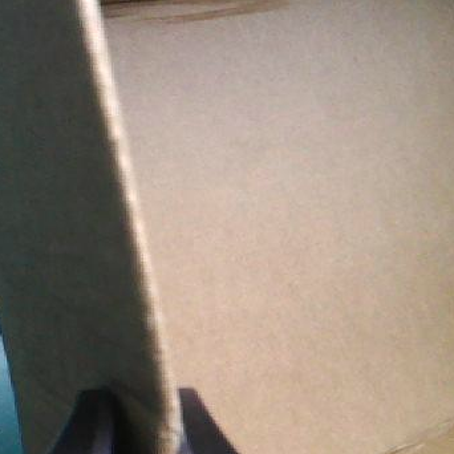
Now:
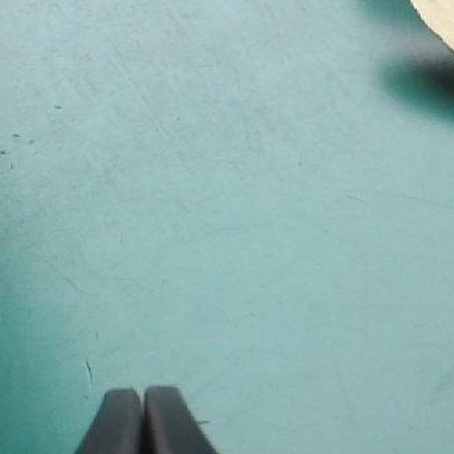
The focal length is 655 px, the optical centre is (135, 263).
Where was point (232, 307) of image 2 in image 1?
out of view
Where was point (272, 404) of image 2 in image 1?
out of view
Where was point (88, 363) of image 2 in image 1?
out of view
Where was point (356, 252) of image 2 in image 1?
out of view
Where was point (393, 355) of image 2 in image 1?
out of view
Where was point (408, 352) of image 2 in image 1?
out of view
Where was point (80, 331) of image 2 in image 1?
out of view
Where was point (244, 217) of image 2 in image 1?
out of view
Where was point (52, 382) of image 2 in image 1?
out of view
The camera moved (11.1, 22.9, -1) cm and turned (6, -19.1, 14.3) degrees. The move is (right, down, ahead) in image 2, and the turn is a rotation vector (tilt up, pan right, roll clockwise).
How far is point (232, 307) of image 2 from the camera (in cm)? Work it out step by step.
Same point in image 1: out of view, so can't triangulate
Depth ~ 28.9 cm
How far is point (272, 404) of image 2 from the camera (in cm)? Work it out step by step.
Same point in image 1: out of view, so can't triangulate
Depth ~ 26.3 cm
